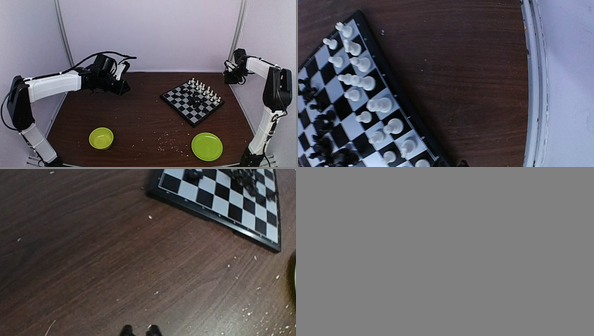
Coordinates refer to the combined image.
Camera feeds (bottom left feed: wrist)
For alignment with the board at (204, 198), the direction of travel is right.
In camera coordinates, the board at (204, 198) has a depth of 31.9 centimetres.
